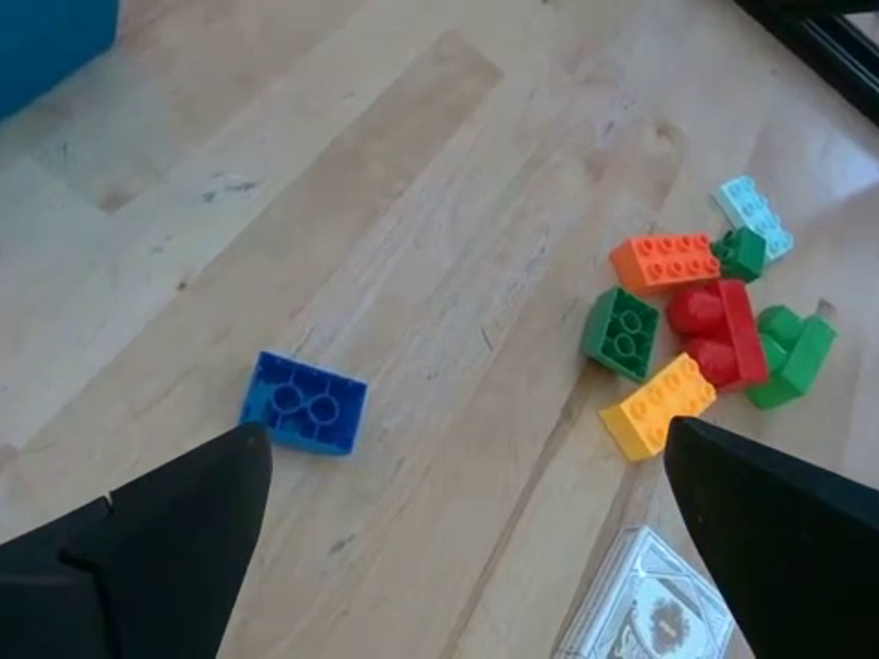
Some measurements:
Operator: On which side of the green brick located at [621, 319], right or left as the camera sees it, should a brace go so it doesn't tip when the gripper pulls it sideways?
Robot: left
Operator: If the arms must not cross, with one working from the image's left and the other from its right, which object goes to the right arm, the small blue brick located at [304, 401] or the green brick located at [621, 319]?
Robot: the green brick
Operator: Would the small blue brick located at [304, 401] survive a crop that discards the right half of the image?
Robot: yes
